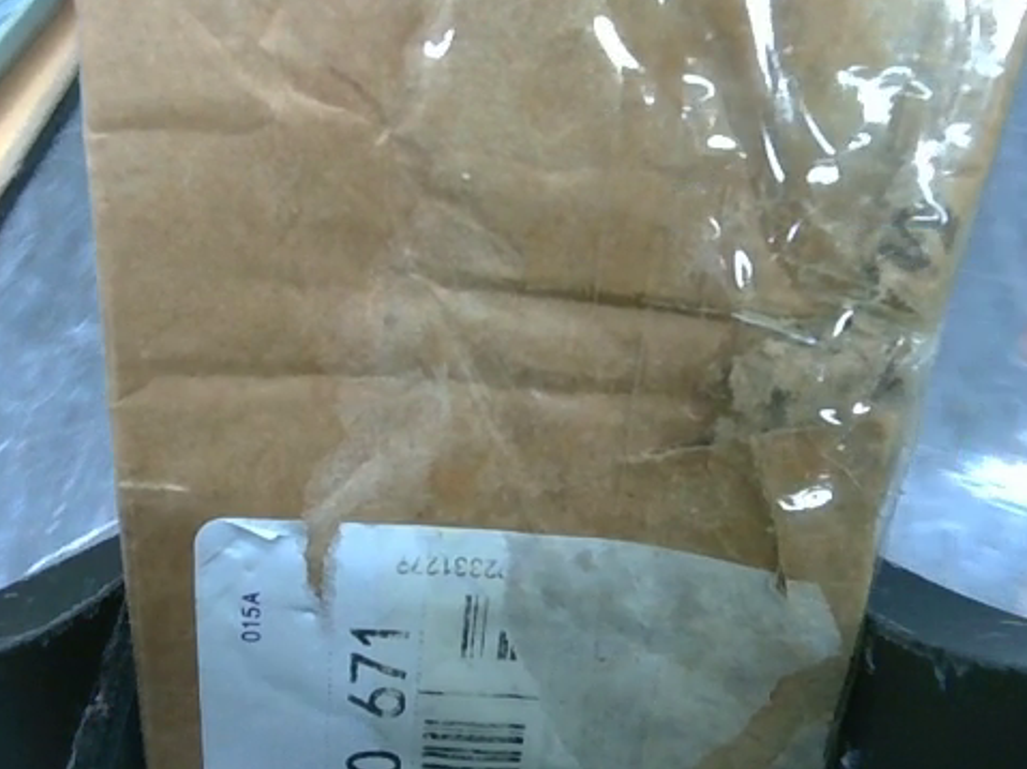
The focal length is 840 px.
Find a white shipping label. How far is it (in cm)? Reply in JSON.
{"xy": [489, 692], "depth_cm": 7.5}
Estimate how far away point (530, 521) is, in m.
0.070
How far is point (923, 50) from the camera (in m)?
0.062
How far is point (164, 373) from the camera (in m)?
0.068
